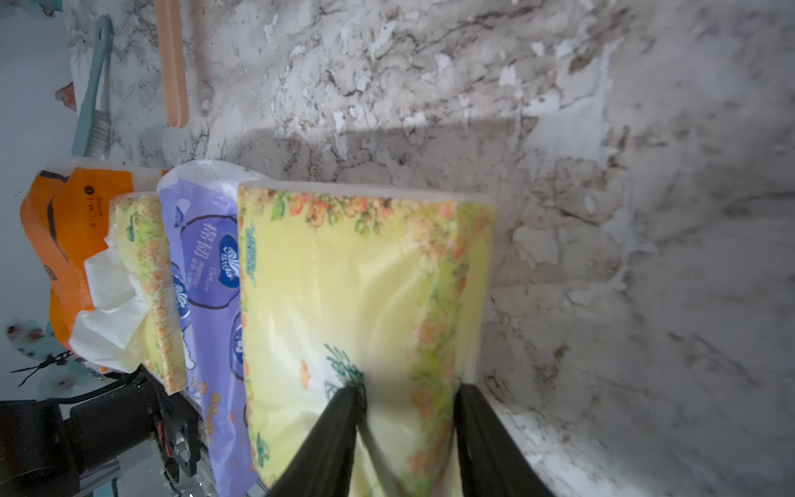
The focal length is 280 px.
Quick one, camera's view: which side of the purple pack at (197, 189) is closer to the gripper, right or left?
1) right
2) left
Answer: 1
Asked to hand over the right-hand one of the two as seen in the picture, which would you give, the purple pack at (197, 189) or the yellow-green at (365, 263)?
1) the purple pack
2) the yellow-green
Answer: 2
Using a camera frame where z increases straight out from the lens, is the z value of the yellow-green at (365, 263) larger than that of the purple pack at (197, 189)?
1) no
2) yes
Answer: 1
